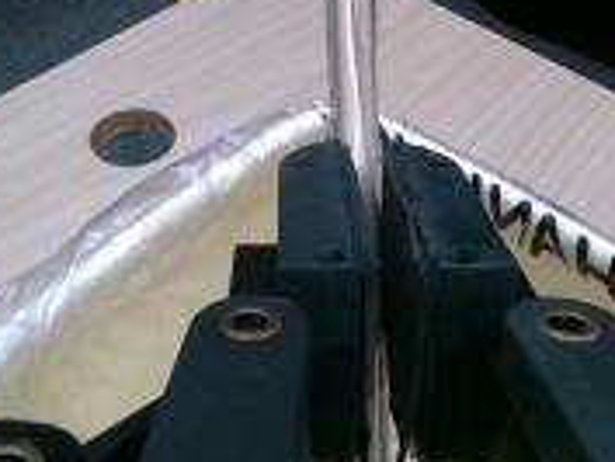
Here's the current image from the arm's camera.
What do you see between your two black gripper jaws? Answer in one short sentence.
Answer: A shiny, thin metallic rod or tube is between the jaws.
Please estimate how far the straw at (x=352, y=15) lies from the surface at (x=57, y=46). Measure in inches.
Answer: 57.8
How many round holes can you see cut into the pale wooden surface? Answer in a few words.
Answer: One round hole.
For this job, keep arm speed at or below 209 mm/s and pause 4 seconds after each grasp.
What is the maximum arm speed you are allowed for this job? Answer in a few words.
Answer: 209 mm/s
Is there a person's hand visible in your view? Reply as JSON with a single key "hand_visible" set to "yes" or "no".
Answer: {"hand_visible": "no"}
